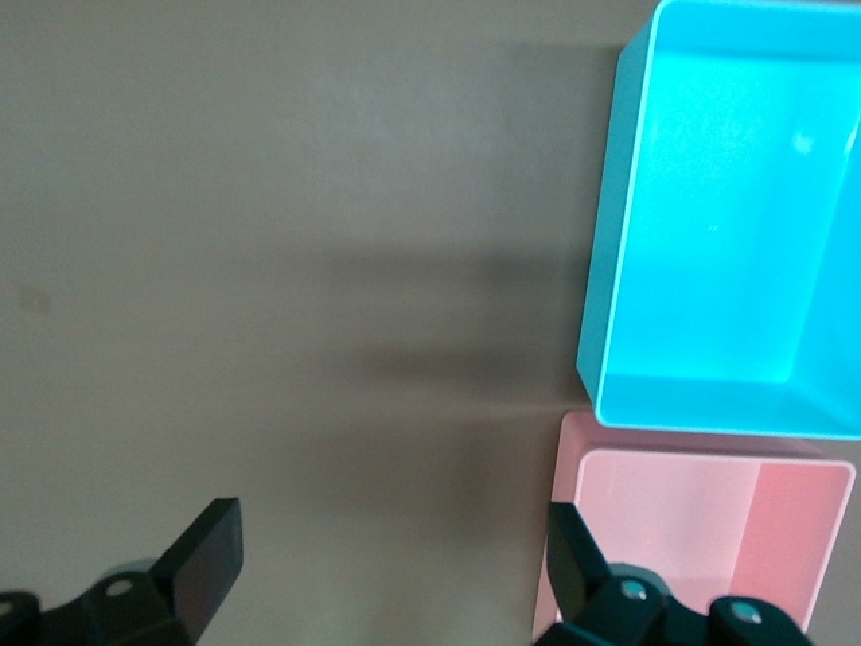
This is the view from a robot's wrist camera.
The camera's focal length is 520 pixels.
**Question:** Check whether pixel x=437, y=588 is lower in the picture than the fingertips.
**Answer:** yes

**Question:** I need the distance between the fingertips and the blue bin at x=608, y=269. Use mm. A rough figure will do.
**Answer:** 316

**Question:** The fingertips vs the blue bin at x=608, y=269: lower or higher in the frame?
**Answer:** lower

